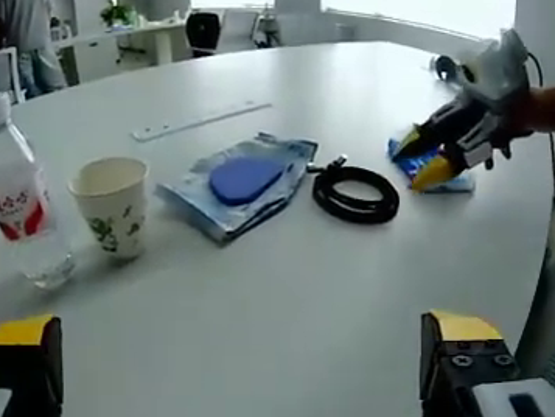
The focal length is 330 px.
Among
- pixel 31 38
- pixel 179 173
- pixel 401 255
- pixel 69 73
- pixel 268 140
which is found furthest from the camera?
pixel 69 73

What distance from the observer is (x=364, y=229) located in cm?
34.7

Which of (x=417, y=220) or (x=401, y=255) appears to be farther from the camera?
(x=417, y=220)

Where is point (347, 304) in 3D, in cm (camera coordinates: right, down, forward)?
(6.0, 8.1, 26.6)

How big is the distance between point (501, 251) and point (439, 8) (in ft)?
7.719

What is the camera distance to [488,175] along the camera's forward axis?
18.18 inches

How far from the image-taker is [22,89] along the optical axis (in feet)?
5.453

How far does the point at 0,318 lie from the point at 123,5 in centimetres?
367.2

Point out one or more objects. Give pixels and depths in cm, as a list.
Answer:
- cup (109,207): 24.4 cm

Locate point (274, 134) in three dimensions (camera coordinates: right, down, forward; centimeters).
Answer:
(-0.4, -12.2, 53.8)

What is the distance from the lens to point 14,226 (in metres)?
0.195

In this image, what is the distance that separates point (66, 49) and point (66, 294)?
328.1 centimetres

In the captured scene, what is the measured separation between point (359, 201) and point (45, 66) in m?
2.611

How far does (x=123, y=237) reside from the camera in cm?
26.8

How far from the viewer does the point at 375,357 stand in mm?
224

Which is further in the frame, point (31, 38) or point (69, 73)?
point (69, 73)

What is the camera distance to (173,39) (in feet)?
11.405

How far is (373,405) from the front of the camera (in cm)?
19.1
